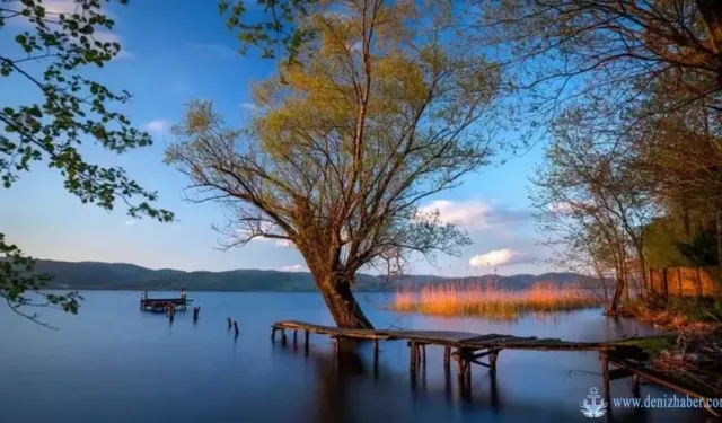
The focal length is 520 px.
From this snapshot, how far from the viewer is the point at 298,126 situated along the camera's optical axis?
50.4 ft

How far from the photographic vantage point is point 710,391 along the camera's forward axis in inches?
259

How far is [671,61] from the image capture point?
5.97m

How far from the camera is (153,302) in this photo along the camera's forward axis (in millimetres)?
38656

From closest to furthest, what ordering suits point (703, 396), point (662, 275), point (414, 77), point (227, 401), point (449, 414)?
point (703, 396) → point (449, 414) → point (227, 401) → point (414, 77) → point (662, 275)

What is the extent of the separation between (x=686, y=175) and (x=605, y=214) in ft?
43.3

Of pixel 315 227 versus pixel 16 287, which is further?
pixel 315 227

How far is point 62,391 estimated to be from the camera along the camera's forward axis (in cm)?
1094

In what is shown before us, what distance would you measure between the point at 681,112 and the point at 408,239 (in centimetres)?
857

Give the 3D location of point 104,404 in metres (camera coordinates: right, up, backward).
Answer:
(-4.82, -3.62, -9.80)

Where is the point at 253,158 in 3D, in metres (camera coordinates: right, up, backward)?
(-3.41, 1.68, -16.52)

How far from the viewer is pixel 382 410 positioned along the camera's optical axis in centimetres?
894

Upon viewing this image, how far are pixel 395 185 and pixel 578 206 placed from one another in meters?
9.25

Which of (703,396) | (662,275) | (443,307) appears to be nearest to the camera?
(703,396)

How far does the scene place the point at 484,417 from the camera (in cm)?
823

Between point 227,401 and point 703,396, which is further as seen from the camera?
point 227,401

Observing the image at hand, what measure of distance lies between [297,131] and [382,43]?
11.9ft

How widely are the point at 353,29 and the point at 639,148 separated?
29.4 ft

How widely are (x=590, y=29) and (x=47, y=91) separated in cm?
601

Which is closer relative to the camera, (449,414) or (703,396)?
(703,396)

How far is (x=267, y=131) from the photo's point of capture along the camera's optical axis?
51.7ft

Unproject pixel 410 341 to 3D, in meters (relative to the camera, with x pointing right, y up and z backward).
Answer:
(1.17, -3.09, -12.45)

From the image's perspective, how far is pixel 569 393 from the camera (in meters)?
9.62
